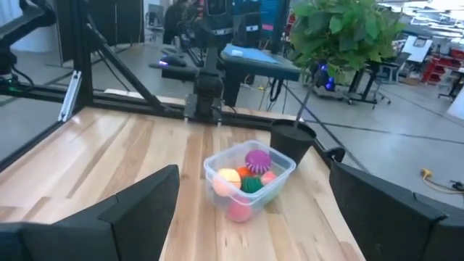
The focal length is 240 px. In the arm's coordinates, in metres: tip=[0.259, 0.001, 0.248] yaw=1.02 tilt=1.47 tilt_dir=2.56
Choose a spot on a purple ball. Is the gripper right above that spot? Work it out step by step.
Purple ball: pixel (257, 158)
Where the gripper would land: below the picture
Gap right in the picture ≈ 0.088 m
Gap up in the picture ≈ 0.331 m
Picture right, in the arm's axes = (cos(yaw), sin(yaw)) = (cos(1.02), sin(1.02)) = (0.523, 0.852)
Picture up, in the arm's axes = (-sin(yaw), cos(yaw)) = (-0.852, 0.523)
Move = gap right × picture right + gap up × picture up = 0.088 × (0.523, 0.852) + 0.331 × (-0.852, 0.523) = (-0.236, 0.248) m
Goal = tip + move = (0.259, 0.001) + (-0.236, 0.248) = (0.023, 0.249) m
Distance to move = √((-0.236)² + 0.248²) = 0.342 m
Lined up (within 0.02 m)? 0.342 ≥ 0.02, so no
